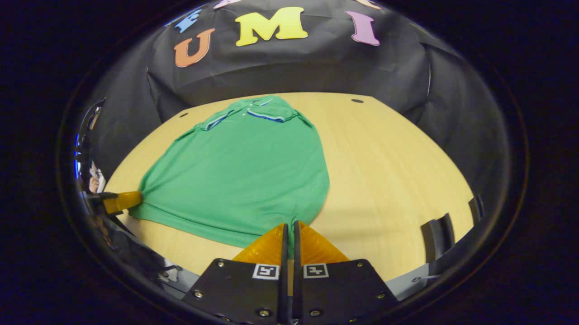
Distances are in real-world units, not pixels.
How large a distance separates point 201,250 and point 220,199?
8.8 cm

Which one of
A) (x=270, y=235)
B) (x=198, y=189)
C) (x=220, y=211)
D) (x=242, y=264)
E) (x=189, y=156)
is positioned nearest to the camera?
(x=242, y=264)

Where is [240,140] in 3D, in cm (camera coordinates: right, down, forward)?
(-10.8, -6.5, 29.5)

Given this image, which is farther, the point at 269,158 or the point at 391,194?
the point at 269,158

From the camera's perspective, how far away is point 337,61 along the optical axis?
19.00 inches

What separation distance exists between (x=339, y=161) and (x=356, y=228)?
4.97 inches

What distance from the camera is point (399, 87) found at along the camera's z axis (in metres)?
0.506

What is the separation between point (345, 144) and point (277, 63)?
57.9cm

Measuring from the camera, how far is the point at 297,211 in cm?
16.7

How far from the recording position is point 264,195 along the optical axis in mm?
188

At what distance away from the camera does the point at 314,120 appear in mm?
355

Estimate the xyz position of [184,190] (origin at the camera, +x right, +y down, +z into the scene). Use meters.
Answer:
(-0.177, 0.046, 0.193)

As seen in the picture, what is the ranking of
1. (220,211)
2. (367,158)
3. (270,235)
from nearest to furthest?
(270,235)
(220,211)
(367,158)

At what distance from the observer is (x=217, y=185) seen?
20.4 cm

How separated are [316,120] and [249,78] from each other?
0.492 metres

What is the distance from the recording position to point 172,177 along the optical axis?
216 millimetres

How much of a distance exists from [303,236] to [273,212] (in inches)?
2.51

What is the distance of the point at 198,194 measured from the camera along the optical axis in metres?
0.188

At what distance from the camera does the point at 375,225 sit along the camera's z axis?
140 millimetres

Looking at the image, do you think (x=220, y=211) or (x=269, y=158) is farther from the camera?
(x=269, y=158)

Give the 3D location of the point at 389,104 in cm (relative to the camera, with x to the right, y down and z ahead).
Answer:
(55.8, -40.3, 60.6)

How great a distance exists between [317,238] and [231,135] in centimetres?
30.5
